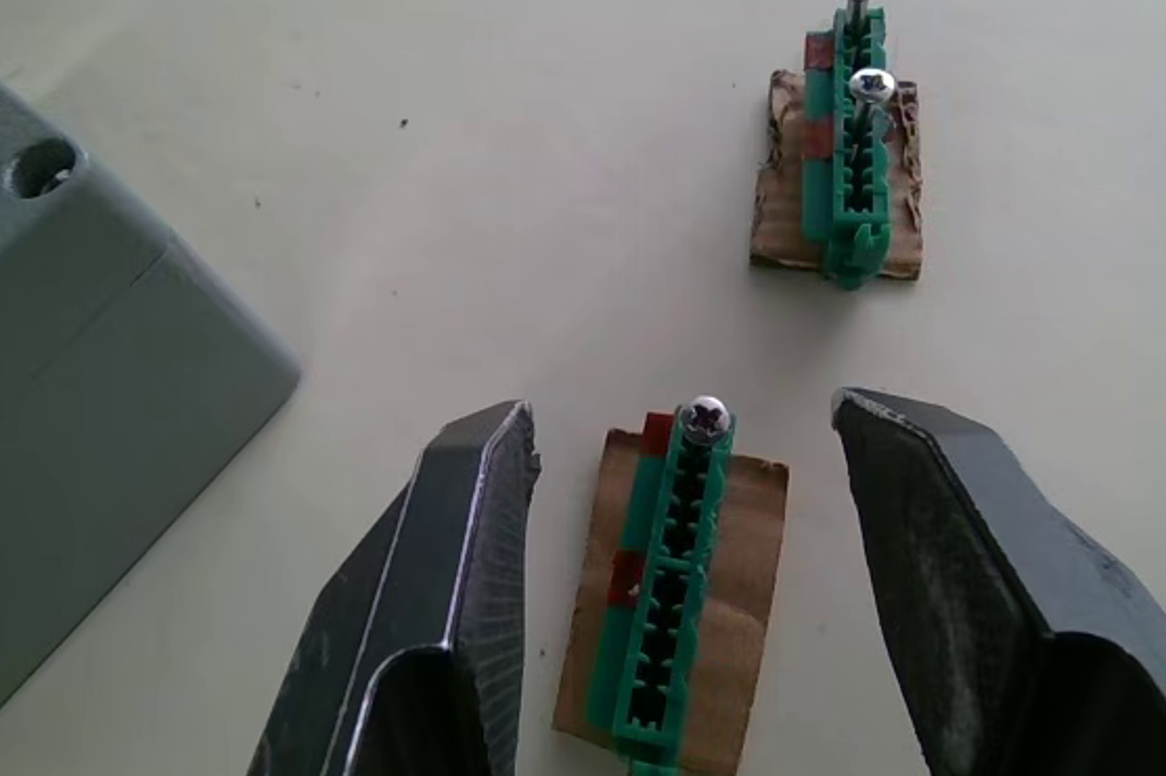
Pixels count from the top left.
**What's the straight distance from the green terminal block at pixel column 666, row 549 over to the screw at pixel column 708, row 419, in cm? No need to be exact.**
roughly 2 cm

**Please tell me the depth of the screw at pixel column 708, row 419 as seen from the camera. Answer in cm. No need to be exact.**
roughly 11 cm

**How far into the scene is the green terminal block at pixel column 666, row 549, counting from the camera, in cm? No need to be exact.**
roughly 11 cm

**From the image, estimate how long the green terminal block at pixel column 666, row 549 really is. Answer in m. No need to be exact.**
roughly 0.05 m

